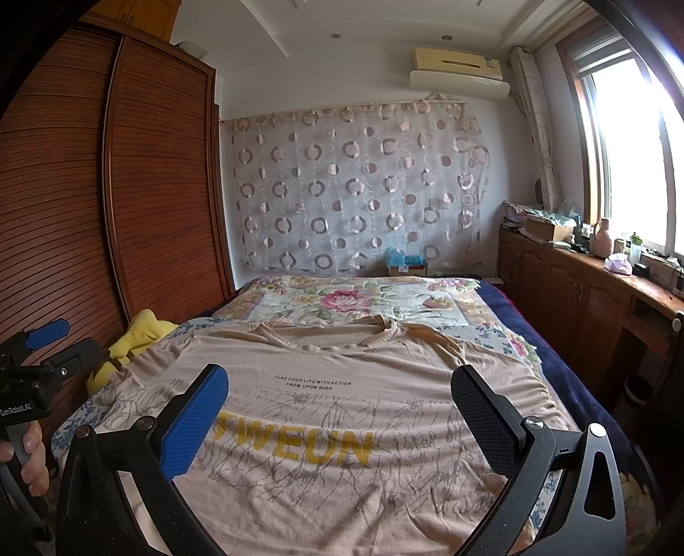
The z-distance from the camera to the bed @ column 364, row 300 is 127.2 centimeters.
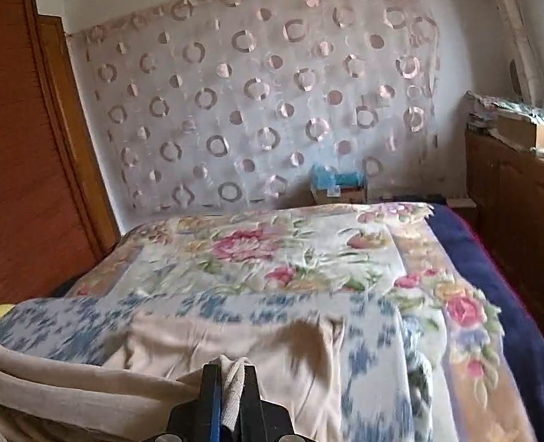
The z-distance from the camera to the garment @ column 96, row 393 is 14.5 centimeters.
